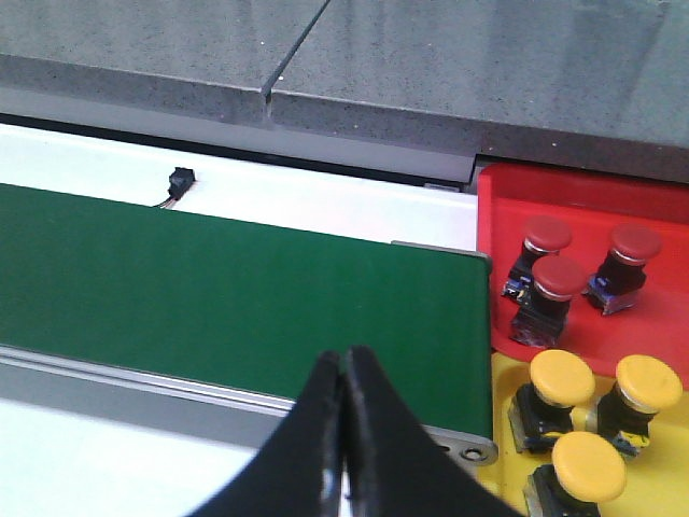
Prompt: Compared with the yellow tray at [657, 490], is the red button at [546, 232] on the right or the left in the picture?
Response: left

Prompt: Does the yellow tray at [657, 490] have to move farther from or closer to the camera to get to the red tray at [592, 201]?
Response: farther

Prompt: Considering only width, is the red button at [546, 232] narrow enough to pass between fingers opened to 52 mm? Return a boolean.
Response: true

